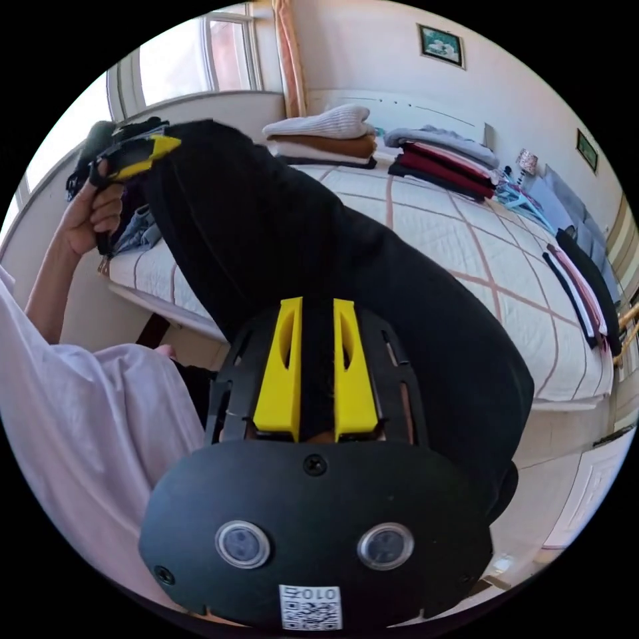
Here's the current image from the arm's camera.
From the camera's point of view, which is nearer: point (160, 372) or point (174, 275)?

point (160, 372)

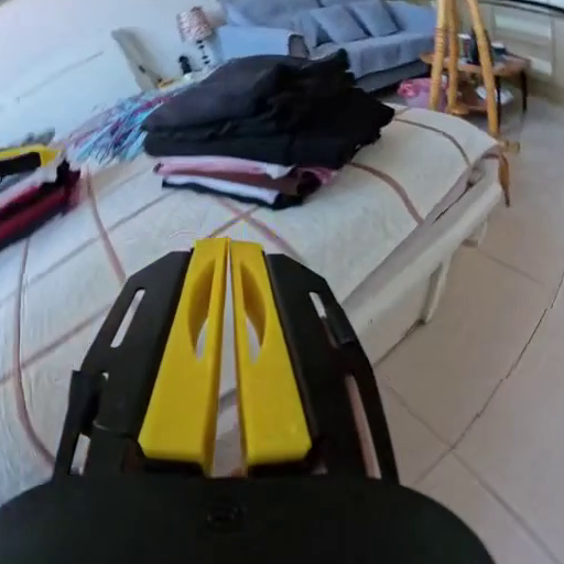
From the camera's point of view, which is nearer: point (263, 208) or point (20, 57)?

point (263, 208)

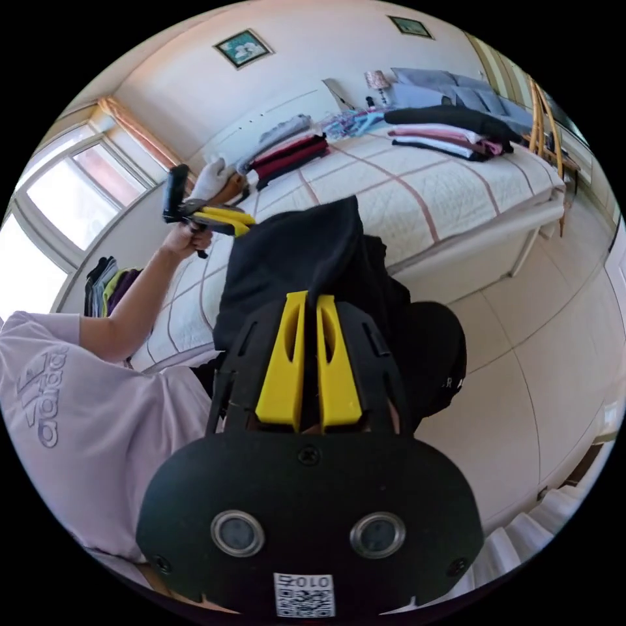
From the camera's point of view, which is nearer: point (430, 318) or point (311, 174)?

point (430, 318)

